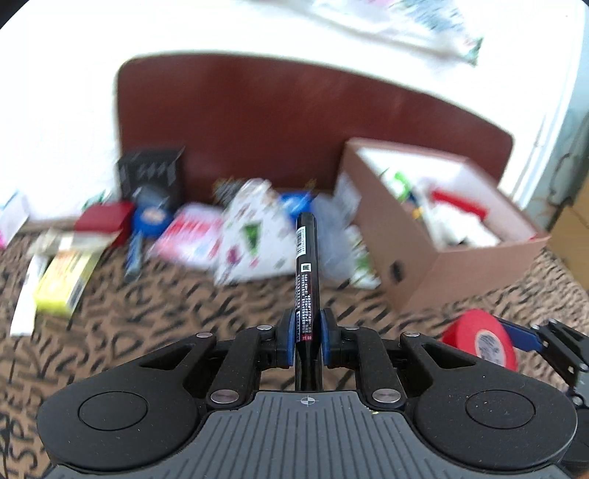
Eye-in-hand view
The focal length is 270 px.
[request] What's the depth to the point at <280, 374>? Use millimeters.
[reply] 241 mm
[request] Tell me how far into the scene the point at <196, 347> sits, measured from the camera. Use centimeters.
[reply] 8.3 cm
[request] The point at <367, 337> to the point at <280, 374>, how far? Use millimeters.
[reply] 178 mm
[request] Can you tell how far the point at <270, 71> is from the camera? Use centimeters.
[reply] 34.3 cm
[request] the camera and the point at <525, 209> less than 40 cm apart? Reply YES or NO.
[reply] NO
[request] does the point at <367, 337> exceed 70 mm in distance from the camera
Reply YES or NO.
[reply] YES
